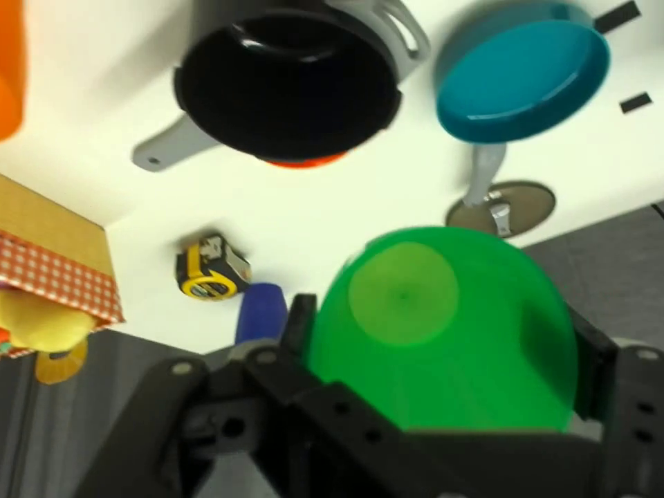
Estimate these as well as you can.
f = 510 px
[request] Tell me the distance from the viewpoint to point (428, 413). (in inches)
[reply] 6.0 in.
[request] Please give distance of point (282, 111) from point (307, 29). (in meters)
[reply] 0.054 m.
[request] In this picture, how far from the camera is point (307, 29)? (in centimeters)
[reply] 32.3 cm.
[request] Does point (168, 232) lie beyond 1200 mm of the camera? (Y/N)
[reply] N.
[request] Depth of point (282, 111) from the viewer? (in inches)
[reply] 12.7 in.
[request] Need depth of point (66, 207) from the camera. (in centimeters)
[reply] 47.5 cm.
